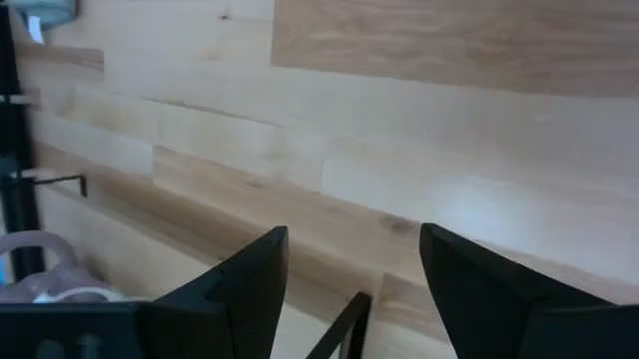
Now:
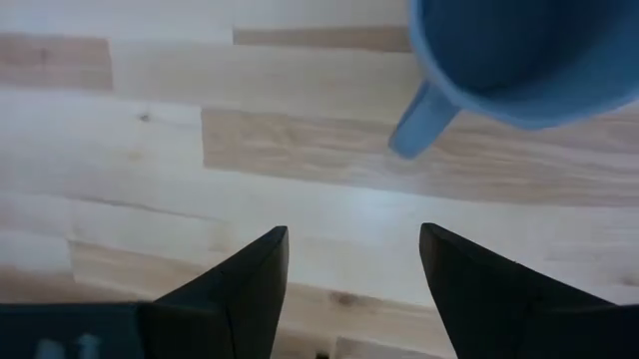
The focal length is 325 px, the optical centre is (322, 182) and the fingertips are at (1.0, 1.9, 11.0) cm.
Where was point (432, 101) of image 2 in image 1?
out of view
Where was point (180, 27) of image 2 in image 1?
out of view
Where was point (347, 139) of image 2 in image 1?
[421, 21]
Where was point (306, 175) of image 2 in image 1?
[370, 68]
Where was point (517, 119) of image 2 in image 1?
out of view
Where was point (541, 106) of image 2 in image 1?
out of view
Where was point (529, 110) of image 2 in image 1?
out of view
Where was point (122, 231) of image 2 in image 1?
[194, 136]
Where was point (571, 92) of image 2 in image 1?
out of view
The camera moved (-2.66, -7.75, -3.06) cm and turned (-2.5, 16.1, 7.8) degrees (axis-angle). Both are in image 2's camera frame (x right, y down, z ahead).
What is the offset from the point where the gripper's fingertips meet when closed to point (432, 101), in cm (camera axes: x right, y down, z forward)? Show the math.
Same point in image 1: out of view, so can't triangulate
Depth ≈ 12.6 cm
Right of the camera = (x − centre x) × depth / focal length = (432 − 322) × 12.6 / 325 = 4.3 cm
Down from the camera = (y − centre y) × depth / focal length = (101 − 182) × 12.6 / 325 = -3.1 cm
From the fingertips = (right, down, depth) − fingertips = (4.3, -3.1, 12.6) − (1.0, 1.9, 11.0) = (3.3, -5.0, 1.6) cm
Would closing now pinch that exact spot? no
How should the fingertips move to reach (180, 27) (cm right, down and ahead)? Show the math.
Same point in image 1: out of view, so can't triangulate
Depth ≈ 22.8 cm
Right of the camera ≈ -10.1 cm
Down from the camera ≈ -11.0 cm
From the fingertips = (right, down, depth) − fingertips = (-10.1, -11.0, 22.8) − (1.0, 1.9, 11.0) = (-11.1, -12.9, 11.8) cm
Would closing now pinch that exact spot? no
